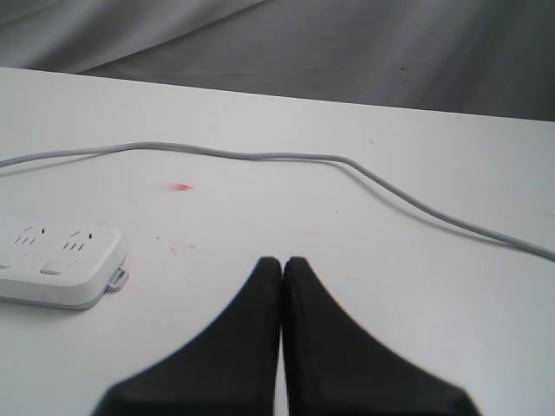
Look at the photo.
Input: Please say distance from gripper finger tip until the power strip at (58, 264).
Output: about 10.7 inches
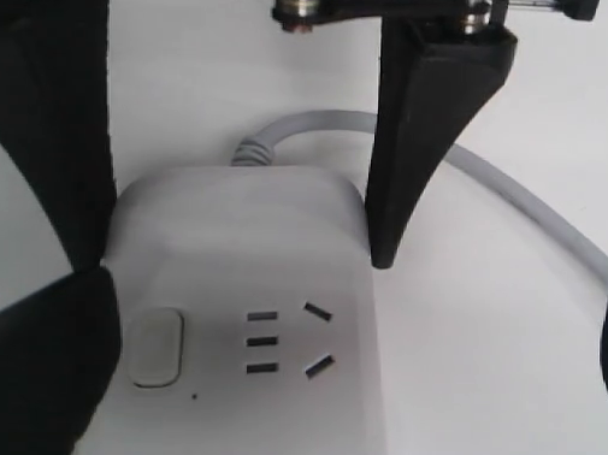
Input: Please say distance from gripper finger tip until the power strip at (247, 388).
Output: about 1.7 inches
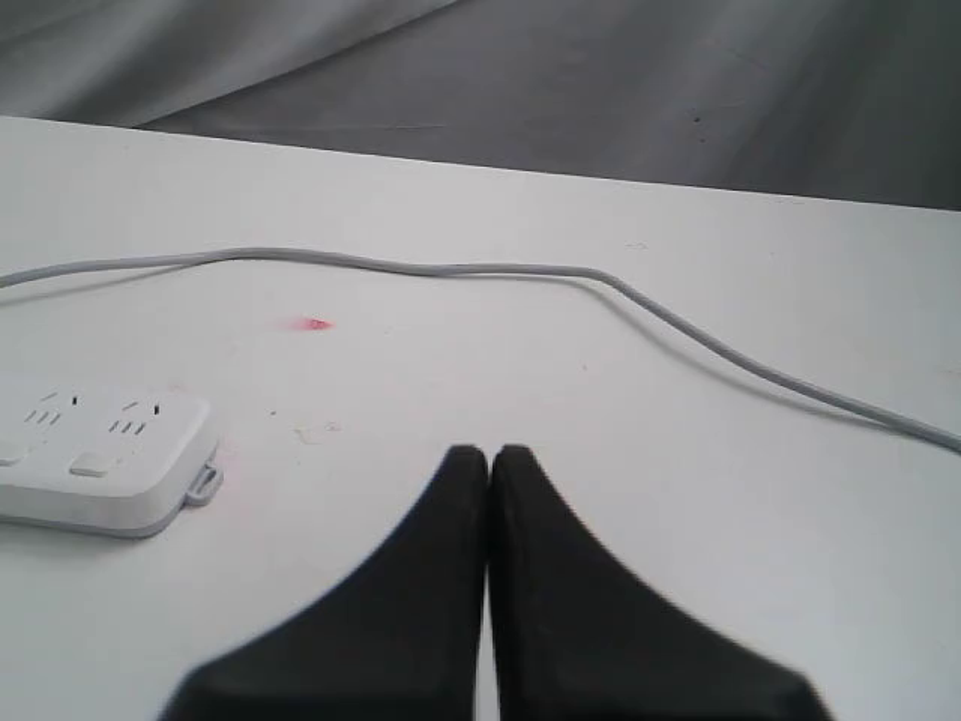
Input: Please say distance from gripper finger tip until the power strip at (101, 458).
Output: about 10.7 inches
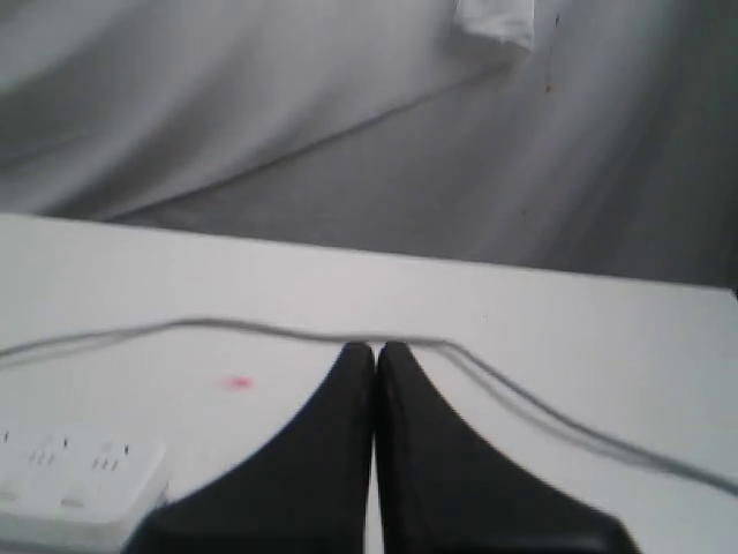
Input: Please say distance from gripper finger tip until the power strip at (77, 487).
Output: about 11.9 inches
